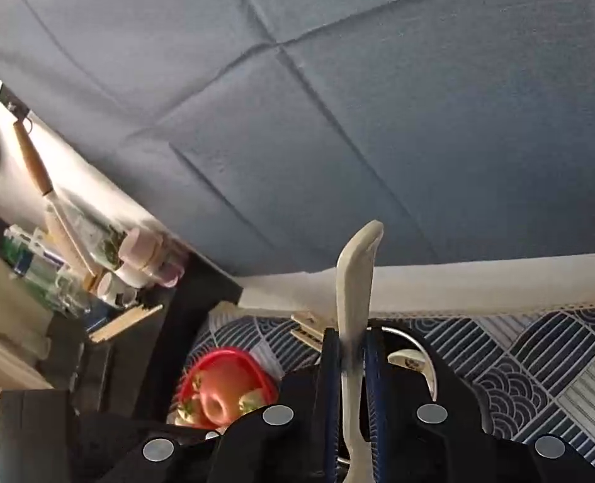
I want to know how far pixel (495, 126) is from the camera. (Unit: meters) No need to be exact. 0.24 m
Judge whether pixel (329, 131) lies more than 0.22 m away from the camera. Yes
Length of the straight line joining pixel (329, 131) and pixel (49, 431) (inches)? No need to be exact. 11 in
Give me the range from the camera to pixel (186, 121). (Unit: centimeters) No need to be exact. 35 cm
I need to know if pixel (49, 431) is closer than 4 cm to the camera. No
